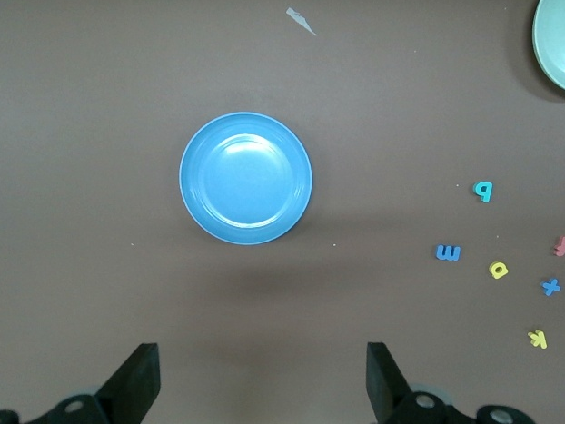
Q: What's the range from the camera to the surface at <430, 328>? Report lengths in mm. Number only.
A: 586
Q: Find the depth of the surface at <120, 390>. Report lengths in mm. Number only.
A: 114
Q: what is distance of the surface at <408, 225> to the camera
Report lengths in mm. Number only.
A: 558
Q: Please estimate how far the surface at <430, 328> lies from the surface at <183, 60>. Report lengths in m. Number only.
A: 0.580
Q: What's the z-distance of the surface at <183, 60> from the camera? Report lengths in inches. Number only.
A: 20.5
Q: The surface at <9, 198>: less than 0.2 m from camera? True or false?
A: False
